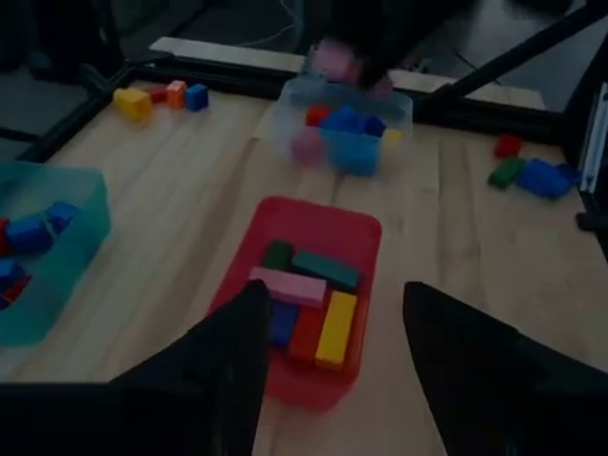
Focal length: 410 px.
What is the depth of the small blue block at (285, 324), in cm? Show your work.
Real span ~ 4.0 cm
Endpoints: (285, 303), (285, 346)
Span in the image = 346 - 303 = 43 px
Distance from the camera = focal length * real span / span in the image = 410 * 4.0 / 43 = 38.1 cm
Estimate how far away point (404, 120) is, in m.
0.569
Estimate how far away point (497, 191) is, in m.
0.559
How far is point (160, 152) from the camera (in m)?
0.576
